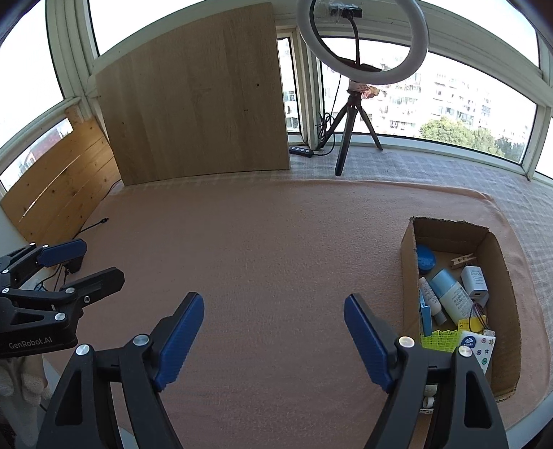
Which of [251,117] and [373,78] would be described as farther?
[251,117]

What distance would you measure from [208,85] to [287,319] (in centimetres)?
49.8

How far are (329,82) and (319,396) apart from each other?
63.7 cm

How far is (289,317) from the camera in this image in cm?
27.3

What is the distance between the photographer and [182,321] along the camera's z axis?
82 millimetres

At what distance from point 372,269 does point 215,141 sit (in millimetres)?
442

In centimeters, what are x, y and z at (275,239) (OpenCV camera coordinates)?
(-0.2, 2.5, 37.2)

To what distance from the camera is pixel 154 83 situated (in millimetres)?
420

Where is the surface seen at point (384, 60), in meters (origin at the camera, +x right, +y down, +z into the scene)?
(0.215, -0.330, 0.313)

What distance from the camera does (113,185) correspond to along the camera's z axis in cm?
63.9

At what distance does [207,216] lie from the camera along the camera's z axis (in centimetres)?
43.8

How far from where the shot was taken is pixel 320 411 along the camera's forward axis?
18.1cm

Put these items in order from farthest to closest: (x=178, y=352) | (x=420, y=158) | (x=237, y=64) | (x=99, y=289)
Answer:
(x=420, y=158) > (x=237, y=64) > (x=99, y=289) > (x=178, y=352)

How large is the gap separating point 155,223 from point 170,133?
243 millimetres

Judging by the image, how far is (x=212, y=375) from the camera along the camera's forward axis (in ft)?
0.73

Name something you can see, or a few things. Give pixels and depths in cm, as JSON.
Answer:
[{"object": "cardboard box", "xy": [411, 275], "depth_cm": 24.2}]

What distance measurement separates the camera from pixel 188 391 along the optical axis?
0.21 meters
